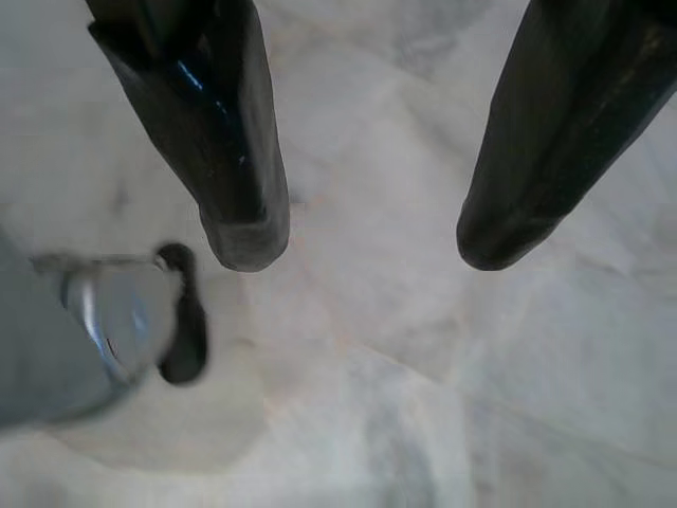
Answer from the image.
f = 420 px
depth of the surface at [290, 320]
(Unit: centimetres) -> 58.2 centimeters
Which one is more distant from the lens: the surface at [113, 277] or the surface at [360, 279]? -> the surface at [360, 279]
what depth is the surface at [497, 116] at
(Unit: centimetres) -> 7.9 centimeters
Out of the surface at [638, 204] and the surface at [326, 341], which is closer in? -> the surface at [326, 341]
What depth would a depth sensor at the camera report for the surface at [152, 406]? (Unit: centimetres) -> 54.4 centimeters
